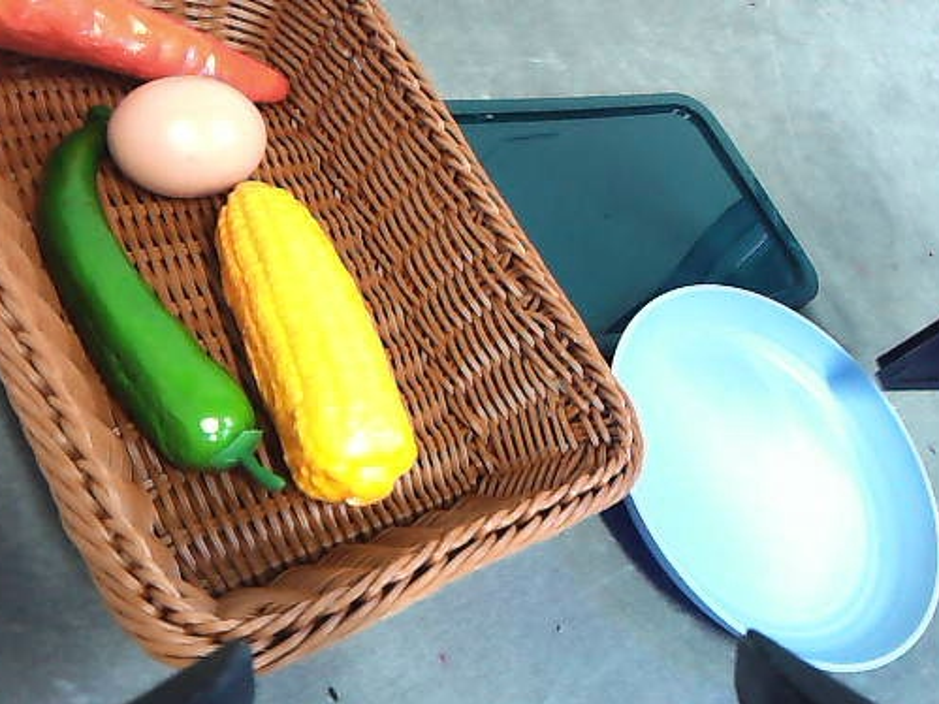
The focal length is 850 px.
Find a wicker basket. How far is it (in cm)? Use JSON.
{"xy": [206, 560], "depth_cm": 28.6}
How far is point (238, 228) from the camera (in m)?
0.312
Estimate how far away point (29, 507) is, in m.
0.281
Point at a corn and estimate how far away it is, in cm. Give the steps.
Location: (318, 358)
Edges: (250, 364), (372, 318)
Span in the image = √((372 - 250)² + (364 - 318)²) = 130 px
True span ≈ 4.5 cm
Distance = focal length × true span / span in the image = 850 × 4.5 / 130 = 29.4 cm
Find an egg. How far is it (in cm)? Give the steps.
Location: (185, 132)
Edges: (187, 76), (187, 196)
Span in the image = 196 - 76 = 120 px
True span ≈ 4.4 cm
Distance = focal length × true span / span in the image = 850 × 4.4 / 120 = 31.2 cm
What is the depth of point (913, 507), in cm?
45.9
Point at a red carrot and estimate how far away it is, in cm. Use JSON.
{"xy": [121, 36], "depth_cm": 31.7}
